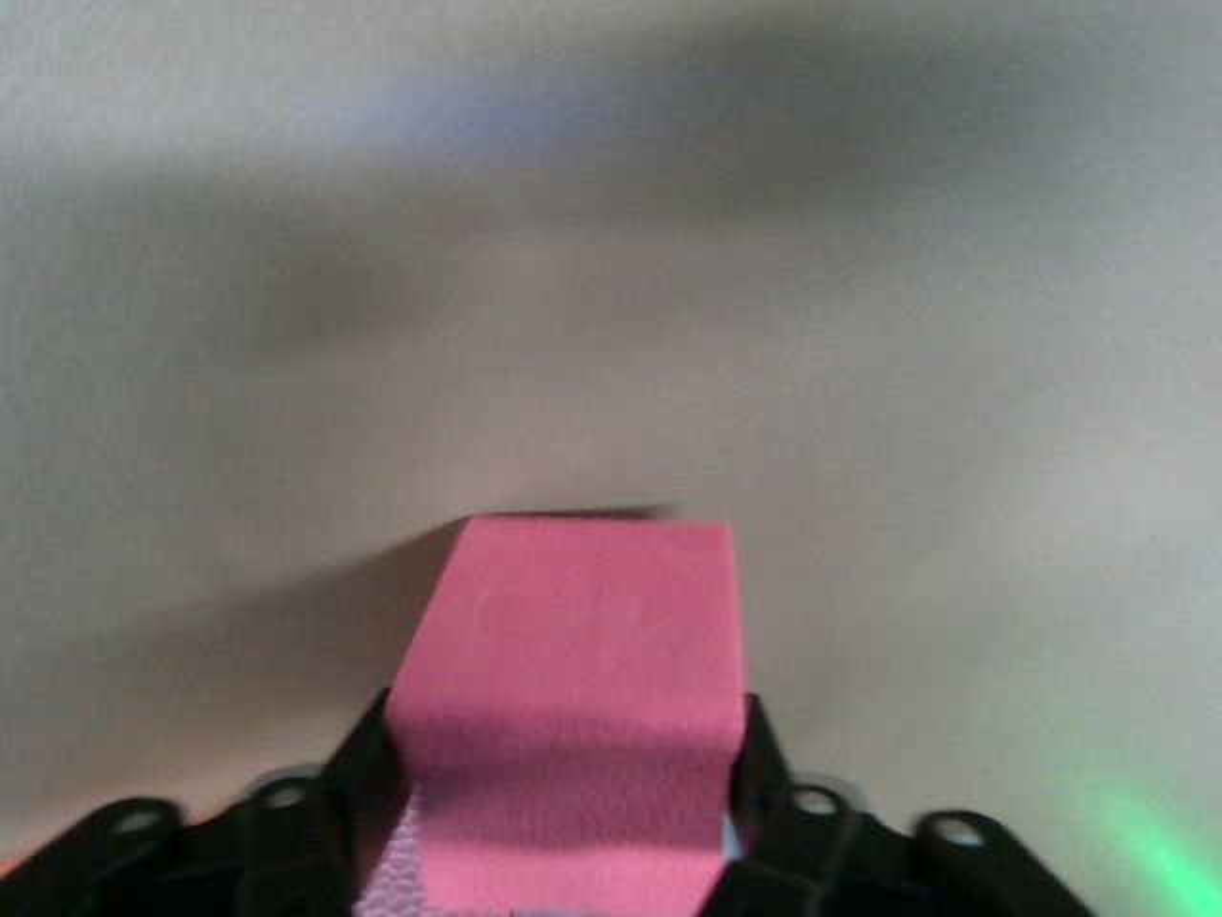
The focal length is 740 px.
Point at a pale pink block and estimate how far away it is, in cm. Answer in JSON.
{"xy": [566, 705], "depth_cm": 12.8}
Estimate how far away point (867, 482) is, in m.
0.200
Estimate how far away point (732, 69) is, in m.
0.145
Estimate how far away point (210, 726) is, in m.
0.182
